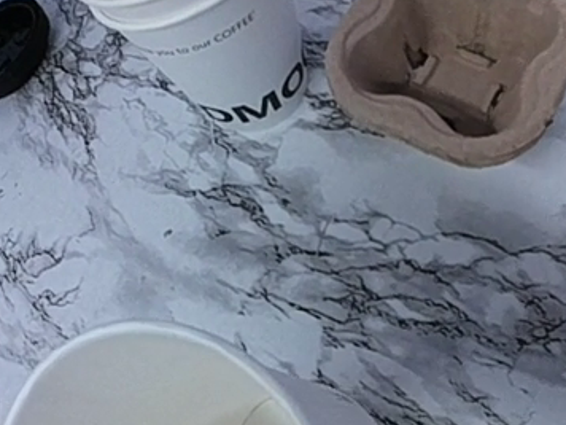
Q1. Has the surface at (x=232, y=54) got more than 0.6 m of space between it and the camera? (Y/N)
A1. N.

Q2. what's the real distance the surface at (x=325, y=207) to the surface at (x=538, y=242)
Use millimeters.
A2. 105 mm.

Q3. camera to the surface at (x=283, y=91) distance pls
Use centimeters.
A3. 27.4 cm.

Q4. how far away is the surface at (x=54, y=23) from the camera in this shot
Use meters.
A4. 0.397 m.

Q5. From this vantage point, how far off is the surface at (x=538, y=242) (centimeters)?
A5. 23.4 cm.

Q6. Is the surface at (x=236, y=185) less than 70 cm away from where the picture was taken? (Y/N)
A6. Y.

